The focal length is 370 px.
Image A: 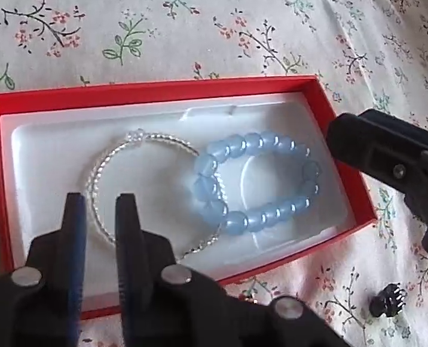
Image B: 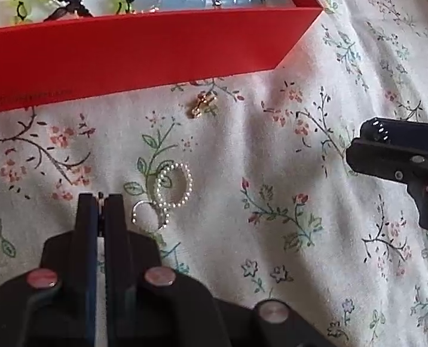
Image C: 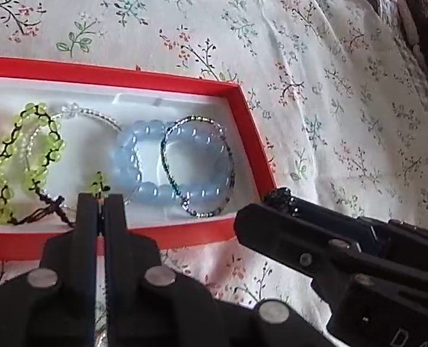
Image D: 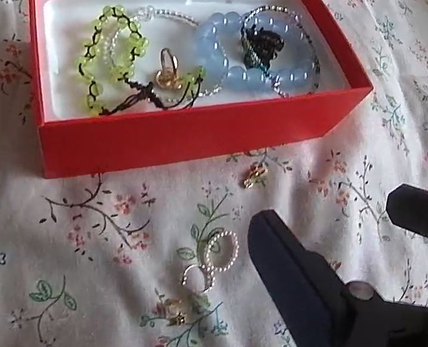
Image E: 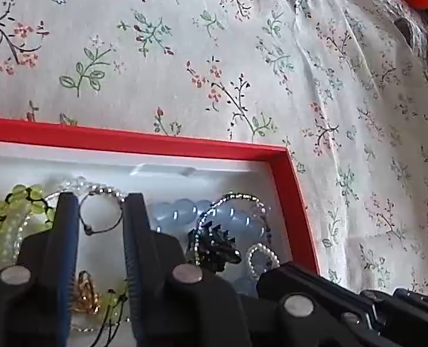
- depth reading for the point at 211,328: 2.8 in
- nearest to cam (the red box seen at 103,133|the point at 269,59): the red box seen at 103,133
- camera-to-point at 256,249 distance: 7.2 in
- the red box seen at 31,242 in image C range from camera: 5.6 in
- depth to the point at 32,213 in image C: 5.6 in
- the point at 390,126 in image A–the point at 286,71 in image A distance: 5.8 in
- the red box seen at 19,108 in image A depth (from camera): 5.3 in
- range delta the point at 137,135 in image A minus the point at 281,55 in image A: -4.6 in
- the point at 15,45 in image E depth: 6.8 in
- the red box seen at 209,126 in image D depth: 6.5 in
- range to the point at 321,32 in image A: 12.4 in
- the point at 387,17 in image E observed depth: 19.9 in
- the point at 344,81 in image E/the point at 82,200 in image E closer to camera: the point at 82,200 in image E
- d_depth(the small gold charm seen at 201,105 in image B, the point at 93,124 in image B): 1.2 in
